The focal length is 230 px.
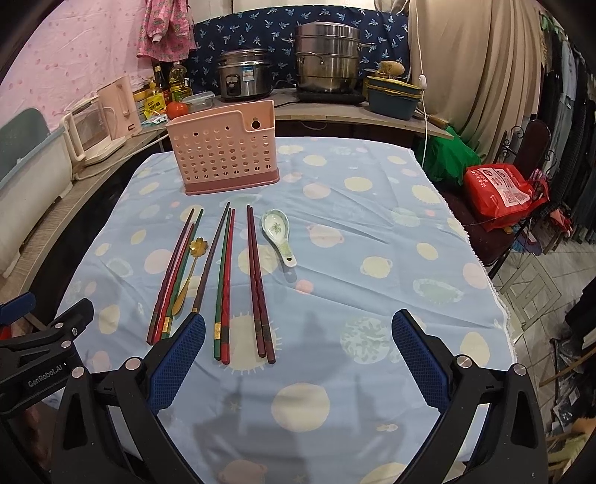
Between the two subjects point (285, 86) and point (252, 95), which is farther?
point (285, 86)

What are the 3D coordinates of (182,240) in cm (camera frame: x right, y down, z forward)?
(-17.4, -1.4, 31.2)

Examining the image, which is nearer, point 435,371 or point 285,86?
point 435,371

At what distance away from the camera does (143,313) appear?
0.229 metres

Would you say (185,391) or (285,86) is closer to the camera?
(185,391)

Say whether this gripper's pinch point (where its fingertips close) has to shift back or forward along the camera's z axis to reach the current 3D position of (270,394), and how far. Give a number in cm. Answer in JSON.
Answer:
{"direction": "forward", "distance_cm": 4.8}

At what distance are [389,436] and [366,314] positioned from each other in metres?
0.132

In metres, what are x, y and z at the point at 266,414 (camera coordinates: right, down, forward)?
(-0.029, 0.144, 0.164)

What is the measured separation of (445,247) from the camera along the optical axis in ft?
0.964

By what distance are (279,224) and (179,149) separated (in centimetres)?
22.6

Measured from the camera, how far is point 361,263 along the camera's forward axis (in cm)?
27.8

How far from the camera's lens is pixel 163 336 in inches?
8.17

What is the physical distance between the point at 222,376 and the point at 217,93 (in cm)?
144.0

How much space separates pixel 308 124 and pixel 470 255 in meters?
0.690

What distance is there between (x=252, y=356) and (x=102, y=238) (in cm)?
37.9

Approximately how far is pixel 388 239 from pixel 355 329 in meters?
0.143

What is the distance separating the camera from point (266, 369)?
0.635ft

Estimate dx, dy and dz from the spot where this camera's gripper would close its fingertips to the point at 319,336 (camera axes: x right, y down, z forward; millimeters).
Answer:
(19, 48, 88)

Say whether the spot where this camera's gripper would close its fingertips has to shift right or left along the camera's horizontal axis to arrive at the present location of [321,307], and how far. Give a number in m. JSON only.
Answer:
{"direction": "right", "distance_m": 0.022}

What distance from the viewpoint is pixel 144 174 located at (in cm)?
48.7

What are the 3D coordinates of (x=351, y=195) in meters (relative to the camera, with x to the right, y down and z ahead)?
(0.087, -0.092, 0.374)

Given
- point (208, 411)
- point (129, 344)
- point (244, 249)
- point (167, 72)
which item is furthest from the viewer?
point (167, 72)

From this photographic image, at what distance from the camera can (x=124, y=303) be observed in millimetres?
236

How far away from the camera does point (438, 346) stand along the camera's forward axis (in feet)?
0.245

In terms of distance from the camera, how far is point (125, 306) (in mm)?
233

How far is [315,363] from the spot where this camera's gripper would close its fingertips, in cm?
9.8

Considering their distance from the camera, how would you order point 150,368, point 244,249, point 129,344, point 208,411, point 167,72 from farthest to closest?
point 167,72
point 244,249
point 129,344
point 208,411
point 150,368
